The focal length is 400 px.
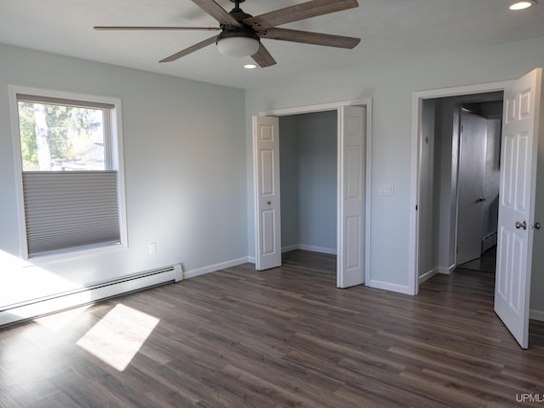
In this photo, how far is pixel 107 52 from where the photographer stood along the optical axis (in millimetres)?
3720

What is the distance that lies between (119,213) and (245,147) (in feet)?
6.90

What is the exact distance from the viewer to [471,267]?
214 inches

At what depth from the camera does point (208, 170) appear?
207 inches

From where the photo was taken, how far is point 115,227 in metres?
4.38

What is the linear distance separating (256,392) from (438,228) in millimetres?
3592

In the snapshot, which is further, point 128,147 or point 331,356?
point 128,147

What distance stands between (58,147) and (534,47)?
4.50 m

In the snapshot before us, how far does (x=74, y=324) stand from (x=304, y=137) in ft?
14.5

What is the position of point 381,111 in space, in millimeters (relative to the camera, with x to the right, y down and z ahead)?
(1217, -1027, 4411)

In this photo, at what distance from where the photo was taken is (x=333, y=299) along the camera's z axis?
13.8 feet

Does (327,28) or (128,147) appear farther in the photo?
(128,147)

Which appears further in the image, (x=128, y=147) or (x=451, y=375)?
(x=128, y=147)

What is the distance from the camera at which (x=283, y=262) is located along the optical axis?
19.2 ft

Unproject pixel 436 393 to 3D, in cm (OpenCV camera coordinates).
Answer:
(102, 117, 247)

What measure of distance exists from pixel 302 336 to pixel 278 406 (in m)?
0.98

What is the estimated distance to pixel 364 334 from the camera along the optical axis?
10.9 ft

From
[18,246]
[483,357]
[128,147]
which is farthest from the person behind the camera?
[128,147]

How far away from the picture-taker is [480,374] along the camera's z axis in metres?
2.69

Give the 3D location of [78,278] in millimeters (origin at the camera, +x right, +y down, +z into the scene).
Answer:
(-1984, 766, 4048)

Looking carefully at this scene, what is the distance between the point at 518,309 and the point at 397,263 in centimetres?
145

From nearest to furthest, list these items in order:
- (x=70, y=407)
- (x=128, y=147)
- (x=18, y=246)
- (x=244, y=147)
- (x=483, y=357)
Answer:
(x=70, y=407) → (x=483, y=357) → (x=18, y=246) → (x=128, y=147) → (x=244, y=147)

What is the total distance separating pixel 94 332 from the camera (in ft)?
11.2
